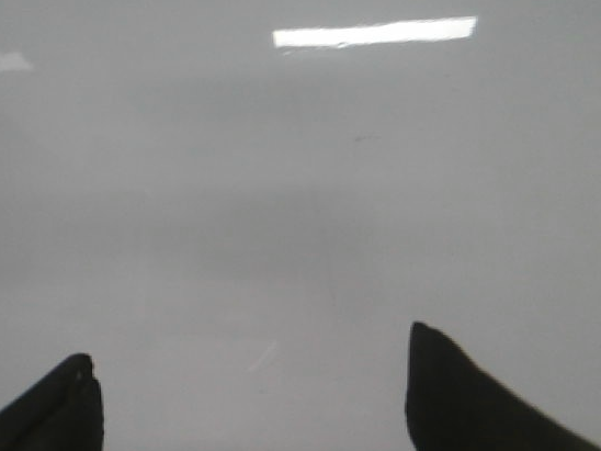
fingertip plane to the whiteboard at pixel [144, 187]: 216 mm
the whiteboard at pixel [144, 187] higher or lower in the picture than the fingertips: higher
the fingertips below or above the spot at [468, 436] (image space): above
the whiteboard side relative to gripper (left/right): left
